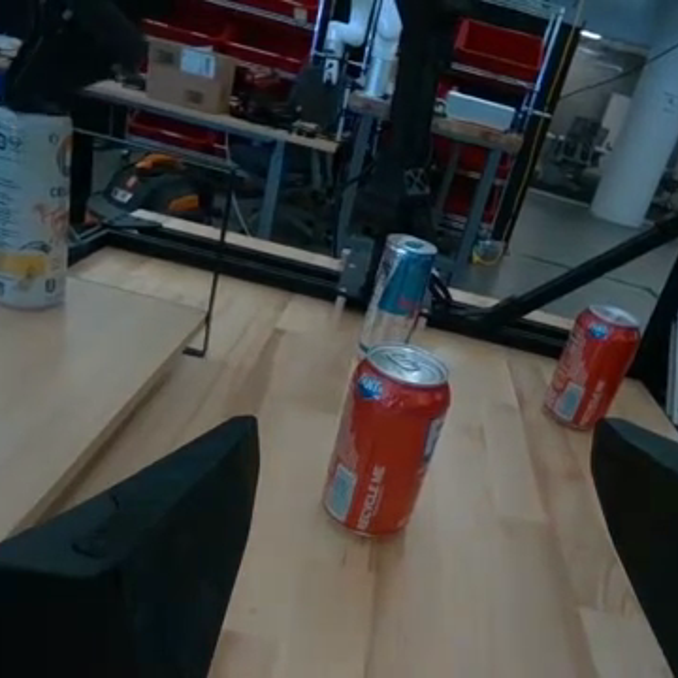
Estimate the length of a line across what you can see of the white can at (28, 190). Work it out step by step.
True size ≈ 15.1 cm
Edge pixels: (28, 113), (28, 307)
Size in pixels = 307 − 113 = 194 px
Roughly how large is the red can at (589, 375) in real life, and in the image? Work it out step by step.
True size ≈ 12.9 cm
Edge pixels: (569, 426), (616, 309)
Size in pixels = √((616 − 569)² + (426 − 309)²) = 126 px
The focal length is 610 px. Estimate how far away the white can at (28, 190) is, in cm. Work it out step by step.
Depth = focal length × true size / size in pixels = 610 × 15.1 / 194 = 47.5 cm
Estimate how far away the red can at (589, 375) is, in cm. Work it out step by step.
Depth = focal length × true size / size in pixels = 610 × 12.9 / 126 = 62.5 cm
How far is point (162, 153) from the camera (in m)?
2.763
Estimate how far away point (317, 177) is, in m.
3.359
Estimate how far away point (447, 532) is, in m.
0.443
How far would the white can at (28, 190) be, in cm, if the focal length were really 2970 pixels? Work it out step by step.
Depth = focal length × true size / size in pixels = 2970 × 15.1 / 194 = 231.2 cm
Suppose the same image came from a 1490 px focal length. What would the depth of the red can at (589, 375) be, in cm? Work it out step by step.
Depth = focal length × true size / size in pixels = 1490 × 12.9 / 126 = 152.5 cm
